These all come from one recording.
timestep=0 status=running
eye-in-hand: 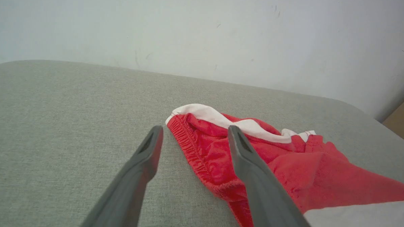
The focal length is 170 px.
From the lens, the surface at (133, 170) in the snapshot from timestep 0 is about 7 centimeters away.
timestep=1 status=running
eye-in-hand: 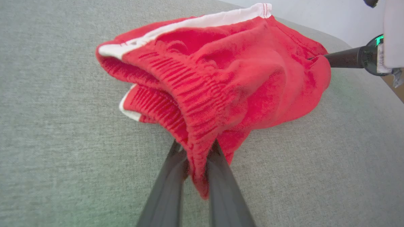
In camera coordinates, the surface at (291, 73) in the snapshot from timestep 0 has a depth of 64 centimeters.
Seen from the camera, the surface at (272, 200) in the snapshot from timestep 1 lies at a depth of 14 centimeters.
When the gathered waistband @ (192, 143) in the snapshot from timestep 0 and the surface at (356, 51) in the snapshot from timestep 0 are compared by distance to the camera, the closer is the gathered waistband @ (192, 143) in the snapshot from timestep 0.
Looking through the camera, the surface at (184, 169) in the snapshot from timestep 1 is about 8 centimeters away.
